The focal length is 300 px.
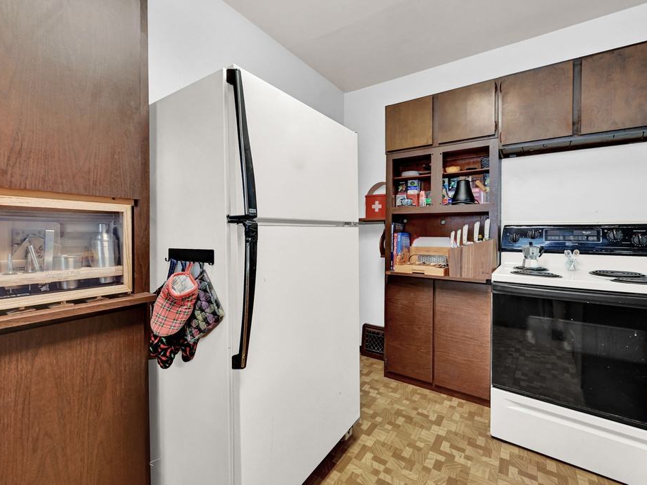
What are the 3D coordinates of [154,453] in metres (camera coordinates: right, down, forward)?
(-0.76, 0.94, 1.33)

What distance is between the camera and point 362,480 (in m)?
1.53

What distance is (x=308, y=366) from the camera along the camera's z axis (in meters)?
1.40

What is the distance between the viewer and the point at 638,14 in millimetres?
1970

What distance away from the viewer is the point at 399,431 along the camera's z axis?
189 centimetres

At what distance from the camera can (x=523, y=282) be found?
5.59ft

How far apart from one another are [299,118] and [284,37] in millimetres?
1469

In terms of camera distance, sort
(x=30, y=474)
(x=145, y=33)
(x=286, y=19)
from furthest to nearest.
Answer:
(x=286, y=19)
(x=145, y=33)
(x=30, y=474)

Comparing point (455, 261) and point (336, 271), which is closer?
point (336, 271)

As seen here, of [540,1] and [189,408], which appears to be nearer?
[189,408]

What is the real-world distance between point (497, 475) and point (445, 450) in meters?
0.27

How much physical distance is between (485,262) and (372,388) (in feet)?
4.38

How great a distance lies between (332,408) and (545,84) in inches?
95.4

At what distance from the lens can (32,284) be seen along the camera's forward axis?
982mm

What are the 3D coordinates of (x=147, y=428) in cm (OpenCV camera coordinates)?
(-75, 79, 127)

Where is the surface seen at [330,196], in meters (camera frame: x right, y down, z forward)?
(0.03, -0.24, 1.53)

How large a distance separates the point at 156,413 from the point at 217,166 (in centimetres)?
113

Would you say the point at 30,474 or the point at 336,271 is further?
the point at 336,271

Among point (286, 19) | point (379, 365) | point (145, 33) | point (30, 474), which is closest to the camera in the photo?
point (30, 474)

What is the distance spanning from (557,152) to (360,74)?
183cm

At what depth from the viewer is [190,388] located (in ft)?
3.92

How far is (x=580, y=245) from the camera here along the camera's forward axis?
203 cm

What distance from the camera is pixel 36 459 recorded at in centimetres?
100
